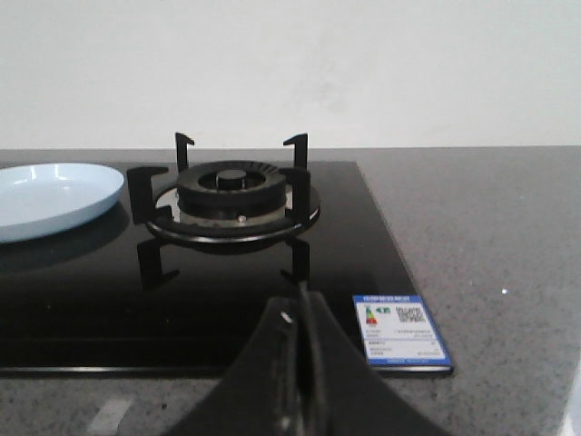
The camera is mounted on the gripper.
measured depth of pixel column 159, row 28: 65.2 cm.
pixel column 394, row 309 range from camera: 28.8 cm.
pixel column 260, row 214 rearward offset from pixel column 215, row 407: 34.5 cm.
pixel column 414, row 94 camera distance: 69.0 cm.
